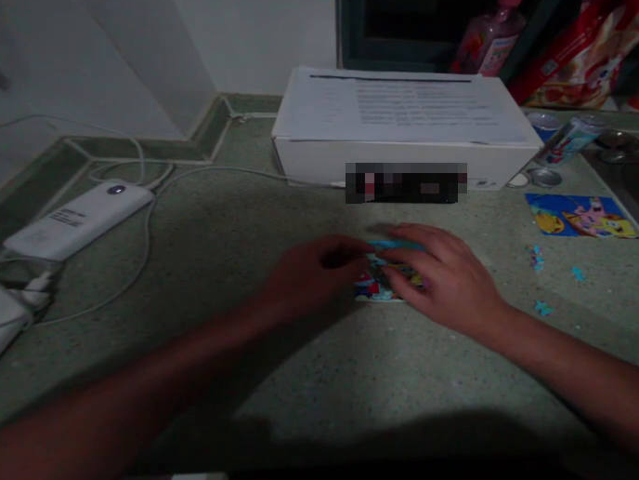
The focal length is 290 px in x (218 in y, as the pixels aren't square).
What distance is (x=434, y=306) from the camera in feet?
0.86

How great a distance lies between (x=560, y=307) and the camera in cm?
32.3

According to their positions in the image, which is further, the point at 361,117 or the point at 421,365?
the point at 361,117

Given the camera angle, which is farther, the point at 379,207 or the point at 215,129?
the point at 215,129

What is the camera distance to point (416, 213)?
0.41 metres

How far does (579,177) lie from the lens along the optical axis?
1.372ft

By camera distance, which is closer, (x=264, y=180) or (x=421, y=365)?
(x=421, y=365)

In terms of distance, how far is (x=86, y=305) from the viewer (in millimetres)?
390

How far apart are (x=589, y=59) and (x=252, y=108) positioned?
1.958ft

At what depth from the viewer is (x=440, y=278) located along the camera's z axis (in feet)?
0.82

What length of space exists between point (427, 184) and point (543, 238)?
8.01 inches

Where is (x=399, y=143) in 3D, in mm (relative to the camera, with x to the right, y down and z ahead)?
(99, -158, 328)

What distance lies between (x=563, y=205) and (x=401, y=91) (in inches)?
13.79

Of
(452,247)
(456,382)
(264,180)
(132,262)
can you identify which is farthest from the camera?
(264,180)

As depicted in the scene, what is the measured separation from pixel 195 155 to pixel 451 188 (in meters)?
0.39

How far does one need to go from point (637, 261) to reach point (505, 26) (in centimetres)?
50.5

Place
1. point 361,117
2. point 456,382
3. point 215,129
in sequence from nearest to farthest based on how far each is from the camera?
point 456,382 → point 361,117 → point 215,129

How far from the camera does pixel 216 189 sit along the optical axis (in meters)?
0.46

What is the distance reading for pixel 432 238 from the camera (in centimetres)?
26.5

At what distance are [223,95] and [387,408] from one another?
2.125ft

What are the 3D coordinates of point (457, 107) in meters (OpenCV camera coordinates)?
(0.195, -0.248, 0.352)

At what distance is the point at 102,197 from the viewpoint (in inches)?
16.93

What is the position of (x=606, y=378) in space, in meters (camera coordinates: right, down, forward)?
(0.241, 0.155, 0.225)
